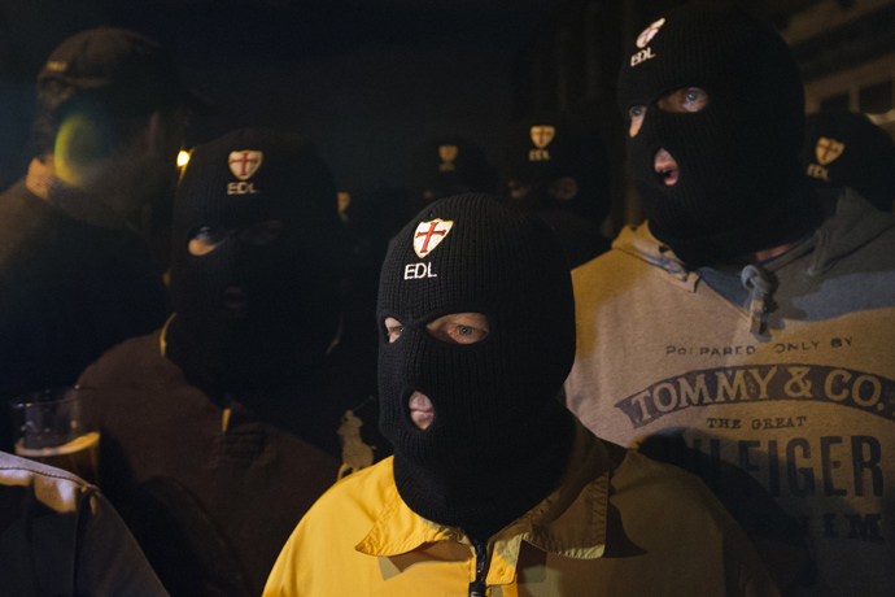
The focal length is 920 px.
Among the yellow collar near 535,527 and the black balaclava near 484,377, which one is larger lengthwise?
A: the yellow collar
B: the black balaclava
B
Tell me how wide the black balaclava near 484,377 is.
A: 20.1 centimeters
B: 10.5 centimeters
A
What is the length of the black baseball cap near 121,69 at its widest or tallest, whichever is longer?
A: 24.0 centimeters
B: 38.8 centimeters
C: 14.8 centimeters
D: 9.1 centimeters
A
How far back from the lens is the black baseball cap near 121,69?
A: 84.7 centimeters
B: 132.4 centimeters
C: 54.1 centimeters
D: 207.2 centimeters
B
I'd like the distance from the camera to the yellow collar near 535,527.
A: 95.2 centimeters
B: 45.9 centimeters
A
